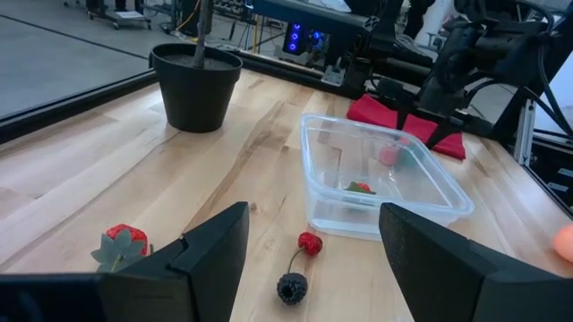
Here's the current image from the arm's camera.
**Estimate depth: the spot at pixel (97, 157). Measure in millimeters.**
Roughly 325 millimeters.

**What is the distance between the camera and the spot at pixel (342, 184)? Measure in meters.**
0.388 meters from the camera.

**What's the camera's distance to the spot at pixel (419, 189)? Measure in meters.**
The depth is 0.361 meters.

